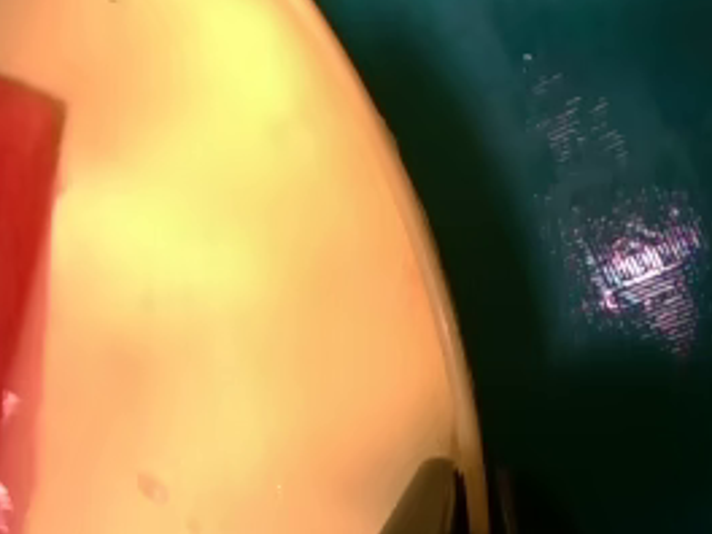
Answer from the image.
[request] Out of the spot at pixel <454, 14> and the spot at pixel <95, 187>, which one is the farther away? Answer in a sentence.
[reply] Between the spot at pixel <454, 14> and the spot at pixel <95, 187>, the one lying at greater depth is the spot at pixel <95, 187>.
[request] What's the range from the camera to the spot at pixel <546, 238>? Answer in a sentence.
[reply] The range from the camera to the spot at pixel <546, 238> is 3.8 inches.
[request] Depth reading at the spot at pixel <624, 322>? Answer in a sentence.
[reply] In camera coordinates, the spot at pixel <624, 322> has a depth of 3.7 inches.
